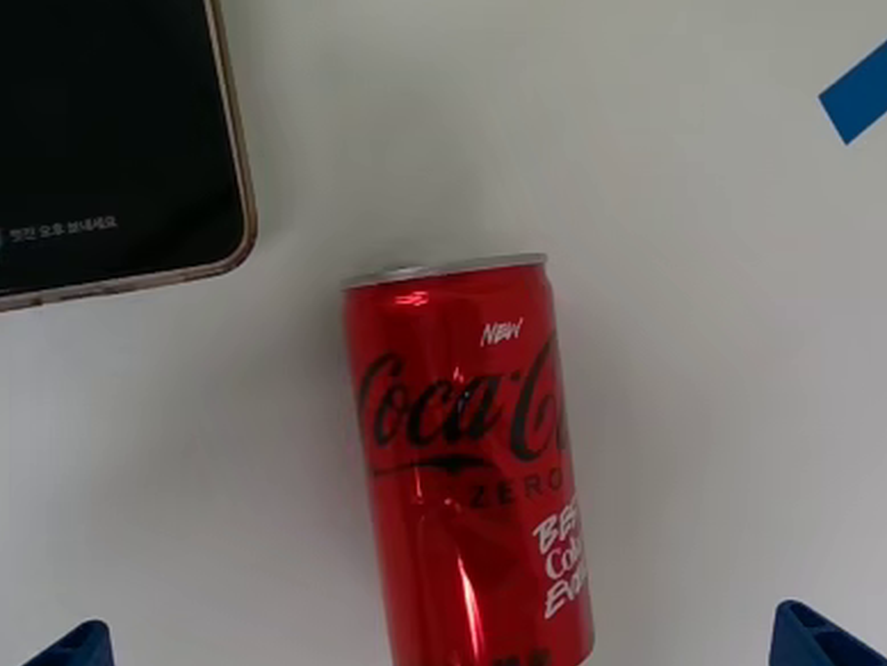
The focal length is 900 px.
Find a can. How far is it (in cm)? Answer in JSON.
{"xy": [466, 480], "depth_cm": 20.4}
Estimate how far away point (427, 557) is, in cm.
20.9
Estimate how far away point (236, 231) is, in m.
0.198
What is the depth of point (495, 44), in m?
0.255
